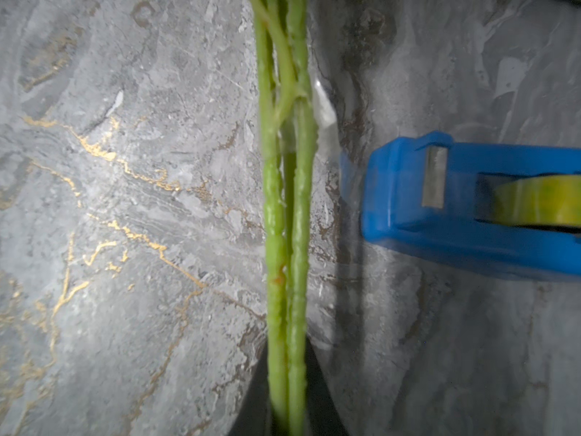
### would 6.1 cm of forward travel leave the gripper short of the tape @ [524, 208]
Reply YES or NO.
NO

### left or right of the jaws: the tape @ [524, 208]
The lateral correction needed for the tape @ [524, 208] is to the right.

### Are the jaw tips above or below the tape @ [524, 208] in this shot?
The jaw tips appear below the tape @ [524, 208] in the shot.

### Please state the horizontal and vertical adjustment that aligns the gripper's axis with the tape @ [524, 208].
The in-plane displacement from the gripper axis to the tape @ [524, 208] amounts to 9.9 cm to the right and 4.4 cm up.

